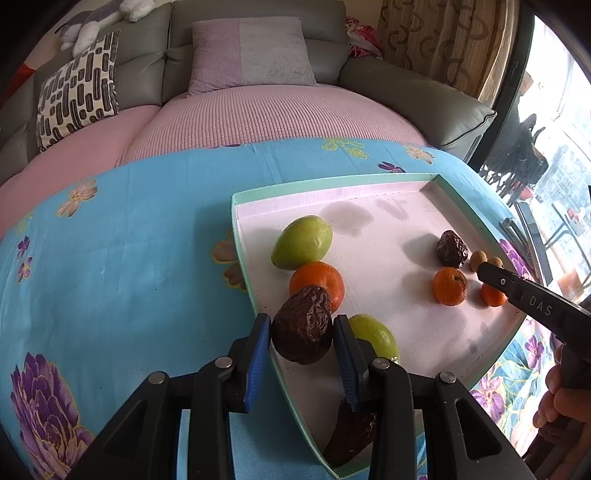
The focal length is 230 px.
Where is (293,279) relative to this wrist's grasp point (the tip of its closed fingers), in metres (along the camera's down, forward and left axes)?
(-0.022, 0.021, 0.004)

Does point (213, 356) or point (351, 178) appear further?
point (351, 178)

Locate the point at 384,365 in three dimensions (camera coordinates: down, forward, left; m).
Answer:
(0.038, 0.071, -0.030)

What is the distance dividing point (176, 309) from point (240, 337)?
0.057 meters

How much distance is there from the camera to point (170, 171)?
0.248 metres

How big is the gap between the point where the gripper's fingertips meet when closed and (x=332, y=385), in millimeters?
55

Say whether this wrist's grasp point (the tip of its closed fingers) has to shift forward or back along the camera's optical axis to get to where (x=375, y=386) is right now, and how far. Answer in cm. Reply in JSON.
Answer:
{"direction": "back", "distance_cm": 6.4}

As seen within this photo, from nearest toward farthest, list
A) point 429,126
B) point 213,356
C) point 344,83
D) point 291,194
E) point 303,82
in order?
1. point 213,356
2. point 291,194
3. point 429,126
4. point 303,82
5. point 344,83

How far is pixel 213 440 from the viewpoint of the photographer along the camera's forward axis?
0.041 m

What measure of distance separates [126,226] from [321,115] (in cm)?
41.3

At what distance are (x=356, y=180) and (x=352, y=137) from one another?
0.214 meters

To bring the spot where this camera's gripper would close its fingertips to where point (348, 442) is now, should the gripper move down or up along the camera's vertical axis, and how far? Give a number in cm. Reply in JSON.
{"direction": "down", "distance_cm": 7.0}

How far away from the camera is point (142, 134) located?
0.349 metres

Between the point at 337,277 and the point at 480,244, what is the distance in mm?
236

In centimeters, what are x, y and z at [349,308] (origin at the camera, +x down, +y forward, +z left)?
(3.7, 17.1, -3.9)

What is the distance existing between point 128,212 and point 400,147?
459mm

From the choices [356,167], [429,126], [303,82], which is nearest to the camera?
[356,167]

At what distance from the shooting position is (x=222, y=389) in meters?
0.062

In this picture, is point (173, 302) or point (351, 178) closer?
point (173, 302)

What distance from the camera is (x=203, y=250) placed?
0.191 meters

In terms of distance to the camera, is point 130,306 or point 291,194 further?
point 291,194

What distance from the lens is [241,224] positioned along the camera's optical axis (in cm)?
20.8

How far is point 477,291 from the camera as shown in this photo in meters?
0.194

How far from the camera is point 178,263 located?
0.180m

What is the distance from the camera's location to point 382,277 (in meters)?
0.191

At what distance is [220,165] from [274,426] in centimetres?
28.5

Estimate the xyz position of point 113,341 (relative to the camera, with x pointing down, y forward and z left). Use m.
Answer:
(0.065, 0.128, 0.149)
